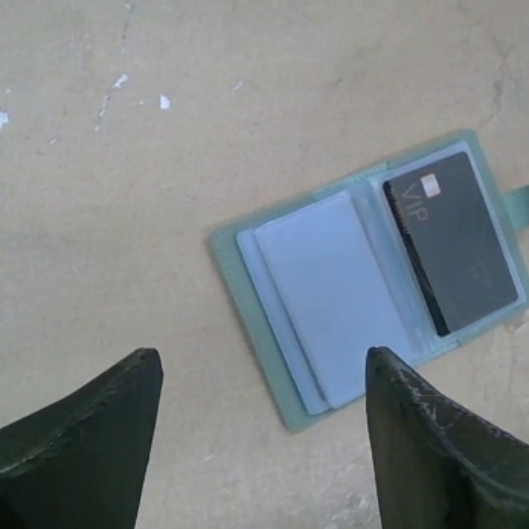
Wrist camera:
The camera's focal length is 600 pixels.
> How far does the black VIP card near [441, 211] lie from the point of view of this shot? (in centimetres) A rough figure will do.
Roughly 31 centimetres.
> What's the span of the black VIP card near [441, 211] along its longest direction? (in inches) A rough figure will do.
Roughly 3 inches.
